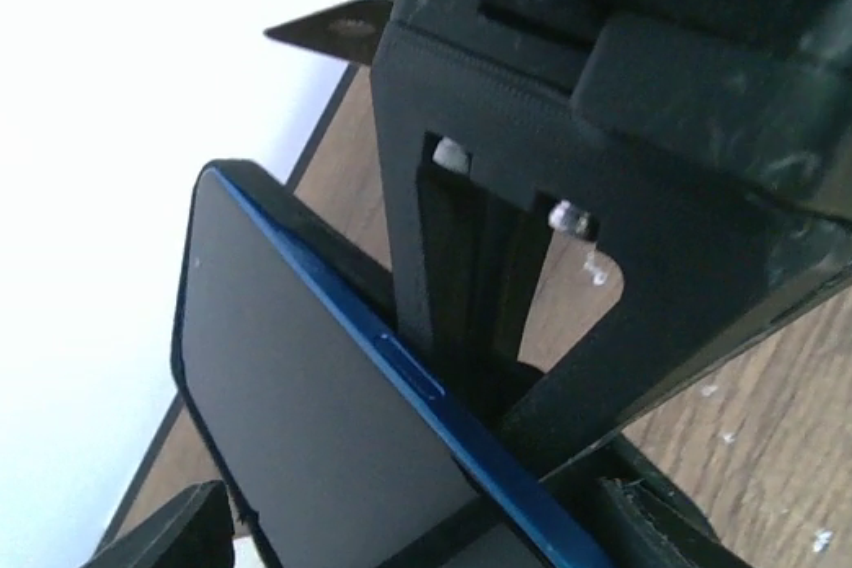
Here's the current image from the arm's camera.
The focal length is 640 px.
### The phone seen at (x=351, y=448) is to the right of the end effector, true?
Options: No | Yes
No

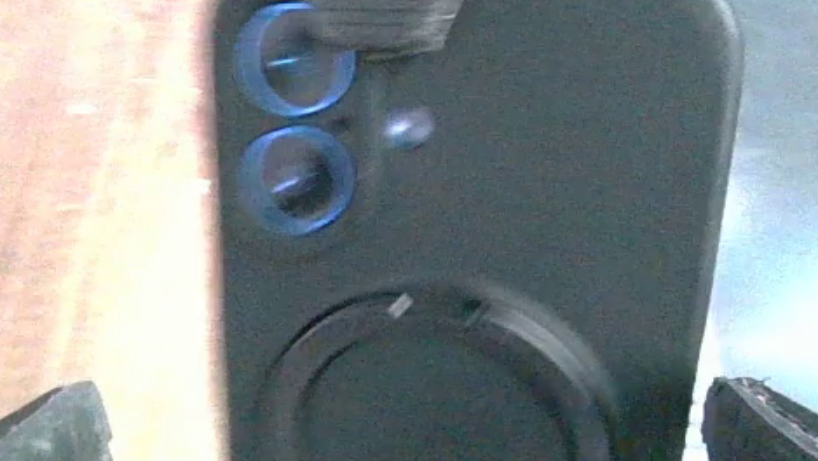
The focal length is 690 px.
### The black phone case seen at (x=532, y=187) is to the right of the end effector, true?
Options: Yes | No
Yes

